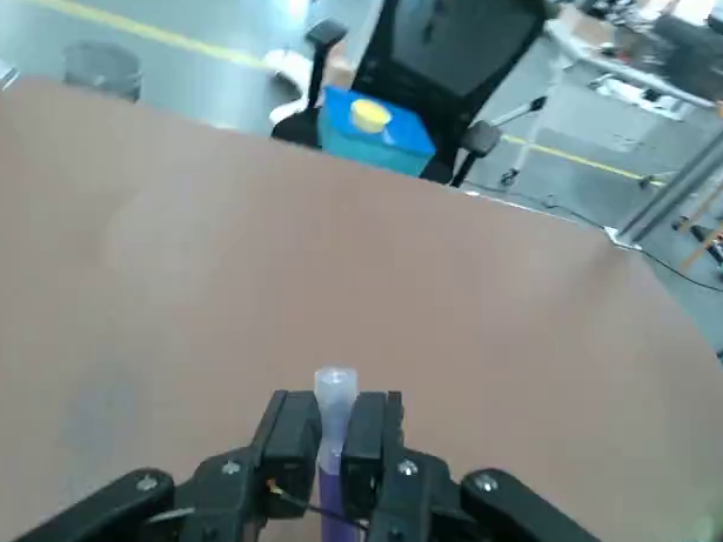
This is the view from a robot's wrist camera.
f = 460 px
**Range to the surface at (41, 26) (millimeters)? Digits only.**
2284

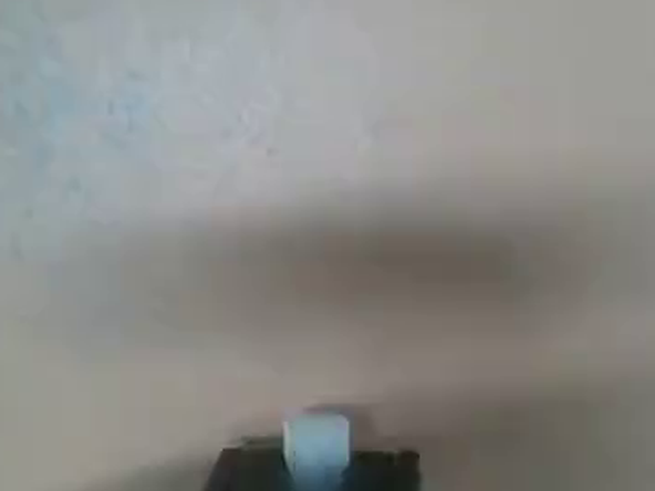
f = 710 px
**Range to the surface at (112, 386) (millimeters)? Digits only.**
177

